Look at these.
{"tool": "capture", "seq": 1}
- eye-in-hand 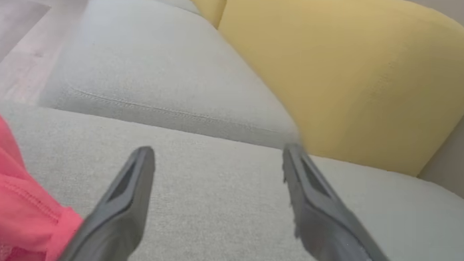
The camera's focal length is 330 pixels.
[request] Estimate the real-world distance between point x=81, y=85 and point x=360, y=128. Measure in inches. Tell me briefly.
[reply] It comes to 22.8 inches.
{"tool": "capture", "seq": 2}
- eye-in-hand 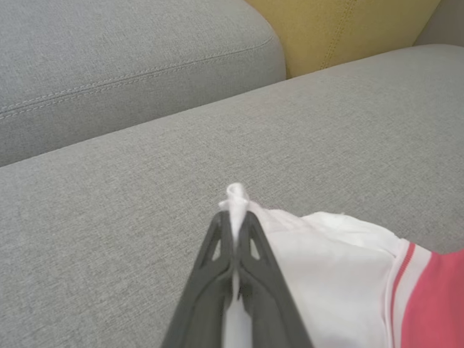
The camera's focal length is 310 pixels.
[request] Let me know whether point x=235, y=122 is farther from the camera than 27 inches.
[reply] no
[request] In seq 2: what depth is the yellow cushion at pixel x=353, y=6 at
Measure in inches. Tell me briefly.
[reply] It's roughly 18.5 inches from the lens.
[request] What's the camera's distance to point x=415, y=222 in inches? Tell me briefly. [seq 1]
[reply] Looks like 19.0 inches.
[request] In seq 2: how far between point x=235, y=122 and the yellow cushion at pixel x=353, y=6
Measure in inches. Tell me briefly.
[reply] 13.0 inches
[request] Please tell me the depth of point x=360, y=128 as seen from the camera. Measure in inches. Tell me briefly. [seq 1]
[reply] The depth is 28.5 inches.
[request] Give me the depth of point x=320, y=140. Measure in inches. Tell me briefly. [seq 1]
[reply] Roughly 31.0 inches from the viewpoint.
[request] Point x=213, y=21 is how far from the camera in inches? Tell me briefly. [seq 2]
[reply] About 17.7 inches from the camera.
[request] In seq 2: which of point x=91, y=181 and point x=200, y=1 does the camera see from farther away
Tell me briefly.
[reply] I think point x=200, y=1.
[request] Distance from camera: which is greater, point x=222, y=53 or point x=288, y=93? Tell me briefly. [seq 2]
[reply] Point x=222, y=53, I'd say.
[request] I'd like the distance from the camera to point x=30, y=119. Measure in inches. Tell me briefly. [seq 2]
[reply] 12.4 inches.
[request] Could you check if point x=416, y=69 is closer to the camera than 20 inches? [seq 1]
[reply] no
